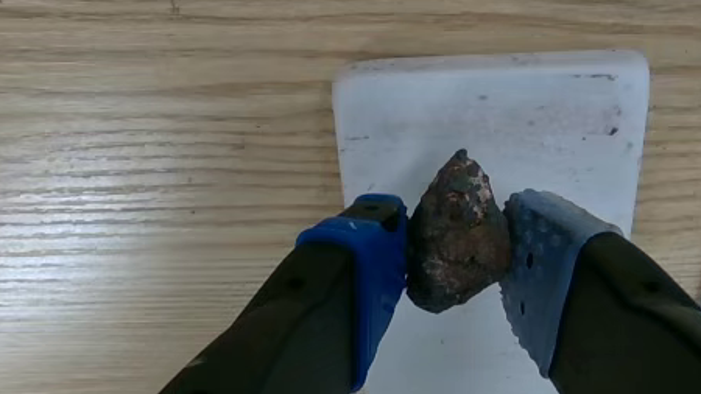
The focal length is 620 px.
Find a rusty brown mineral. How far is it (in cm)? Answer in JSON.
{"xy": [458, 229], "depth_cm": 12.1}
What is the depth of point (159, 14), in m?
0.122
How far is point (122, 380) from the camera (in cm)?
17.1
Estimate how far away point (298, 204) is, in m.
0.142
